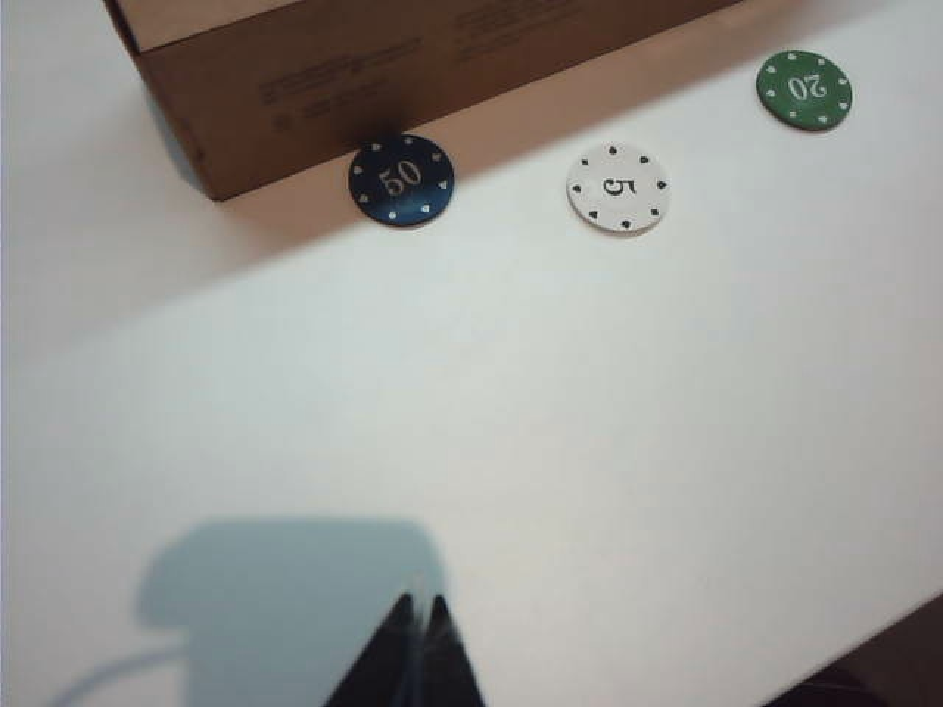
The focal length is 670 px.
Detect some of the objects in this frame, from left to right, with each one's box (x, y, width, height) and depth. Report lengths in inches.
1. brown cardboard box: [105, 0, 632, 199]; 8.0 in
2. dark blue poker chip: [348, 134, 106, 93]; 9.5 in
3. white poker chip: [566, 143, 104, 90]; 9.8 in
4. green poker chip: [757, 50, 96, 81]; 10.7 in

